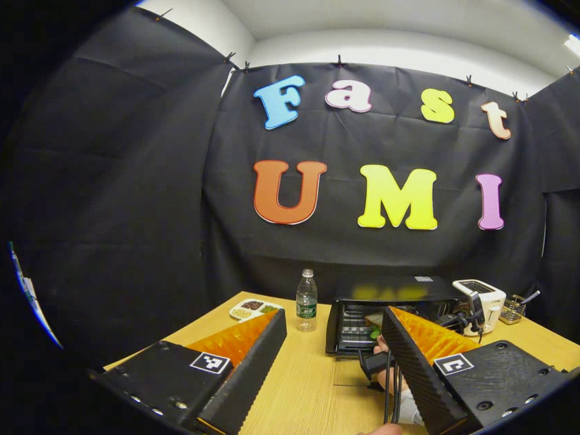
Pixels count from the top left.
(1) The spot at pixel 320,349 vs the spot at pixel 281,216, which is nearer the lens?
Solution: The spot at pixel 320,349
(2) Which lies at the greater depth: the spot at pixel 168,253 or the black electric oven at 383,293?
Solution: The spot at pixel 168,253
(3) Camera distance of the spot at pixel 368,148? Round it.
Solution: 84 cm
(4) From the camera, how far is the spot at pixel 327,209? Round it.
Solution: 84 cm
(5) please estimate depth for the spot at pixel 398,328
Round it.
Solution: 10 cm
(6) Depth to the spot at pixel 188,243, please. Round it.
Solution: 82 cm
